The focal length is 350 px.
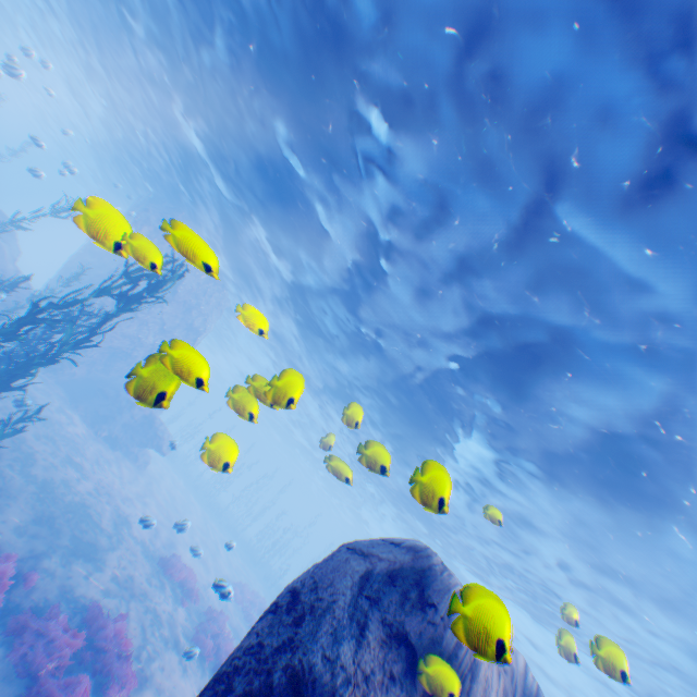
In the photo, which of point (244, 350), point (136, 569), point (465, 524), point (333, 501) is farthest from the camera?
point (333, 501)

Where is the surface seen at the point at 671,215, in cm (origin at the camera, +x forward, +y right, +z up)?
(582, 540, 223)

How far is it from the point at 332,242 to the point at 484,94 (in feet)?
24.7

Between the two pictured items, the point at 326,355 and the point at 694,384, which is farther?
the point at 326,355

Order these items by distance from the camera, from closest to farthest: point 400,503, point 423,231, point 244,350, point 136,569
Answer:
point 423,231 → point 136,569 → point 400,503 → point 244,350

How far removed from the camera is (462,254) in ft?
30.9

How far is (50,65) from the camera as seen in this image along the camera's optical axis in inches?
687

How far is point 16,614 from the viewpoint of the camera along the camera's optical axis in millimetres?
8227

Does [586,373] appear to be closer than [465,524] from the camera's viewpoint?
Yes

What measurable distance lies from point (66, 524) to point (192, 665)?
21.5 feet

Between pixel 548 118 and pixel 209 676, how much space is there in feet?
63.0

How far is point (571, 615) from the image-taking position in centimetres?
749

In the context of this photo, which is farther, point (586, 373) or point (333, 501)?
point (333, 501)

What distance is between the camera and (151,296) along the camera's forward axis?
35.0 feet

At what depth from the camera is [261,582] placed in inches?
1346

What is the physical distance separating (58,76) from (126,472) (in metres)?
31.3

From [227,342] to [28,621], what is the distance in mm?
36474

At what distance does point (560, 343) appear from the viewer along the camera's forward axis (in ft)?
29.0

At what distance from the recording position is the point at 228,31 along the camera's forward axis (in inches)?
427

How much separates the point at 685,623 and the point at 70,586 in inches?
778

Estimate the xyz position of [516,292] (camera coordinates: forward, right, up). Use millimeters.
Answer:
(8875, 4285, 1428)

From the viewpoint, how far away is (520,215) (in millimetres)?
7656

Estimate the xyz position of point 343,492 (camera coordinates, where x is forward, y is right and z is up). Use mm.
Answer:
(46594, -655, -19293)
